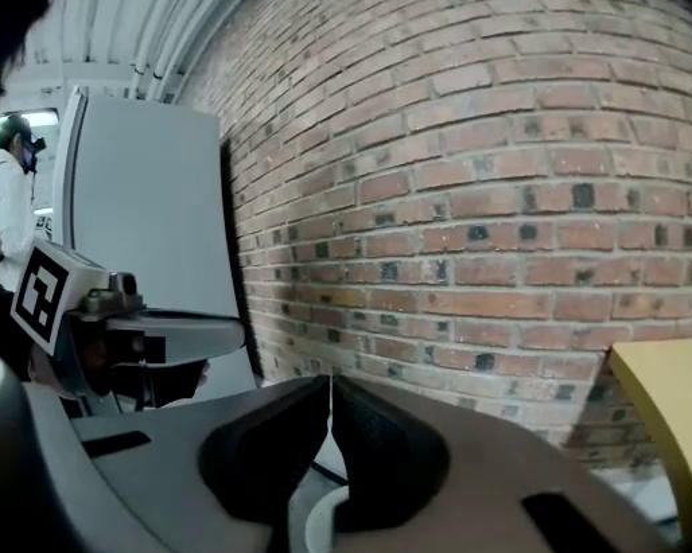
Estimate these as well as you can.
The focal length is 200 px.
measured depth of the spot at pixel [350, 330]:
0.51 metres
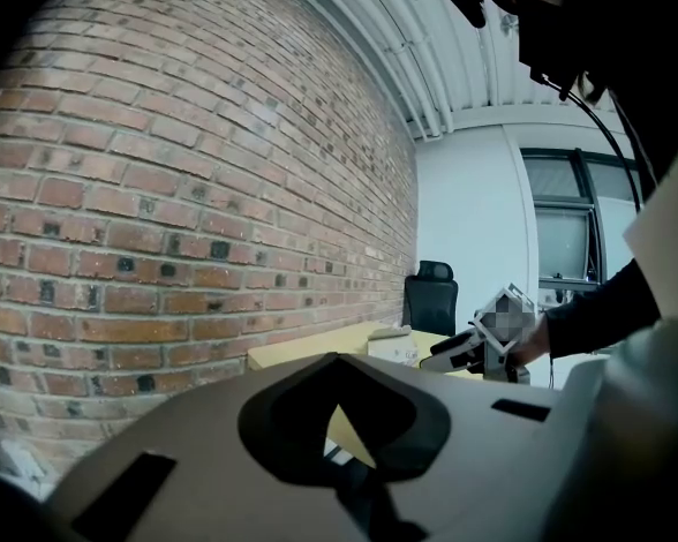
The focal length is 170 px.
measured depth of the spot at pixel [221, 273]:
0.35 metres
